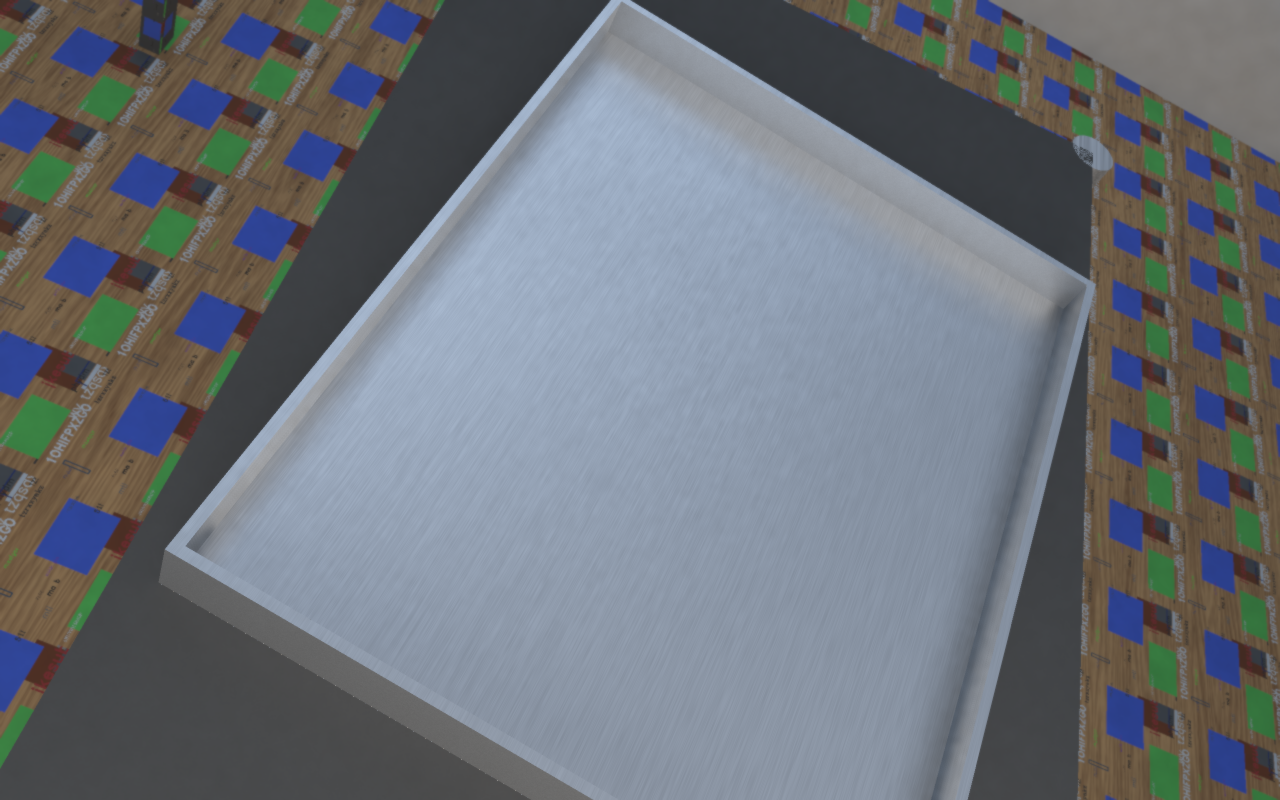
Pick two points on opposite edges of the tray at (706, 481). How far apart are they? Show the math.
Physical size ≈ 22.3 cm
Edge pixels: (381, 283), (1001, 661)
Size in the image = sqrt((1001 - 381)^2 + (661 - 283)^2) = 726 px
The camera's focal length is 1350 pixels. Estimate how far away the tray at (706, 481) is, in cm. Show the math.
Depth = focal length * physical size / size in the image = 1350 * 22.3 / 726 = 41.5 cm
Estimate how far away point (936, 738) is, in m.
0.410
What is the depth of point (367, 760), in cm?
34.7
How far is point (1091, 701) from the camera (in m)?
2.254
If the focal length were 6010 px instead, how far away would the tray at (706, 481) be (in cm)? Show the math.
Depth = focal length * physical size / size in the image = 6010 * 22.3 / 726 = 184.6 cm
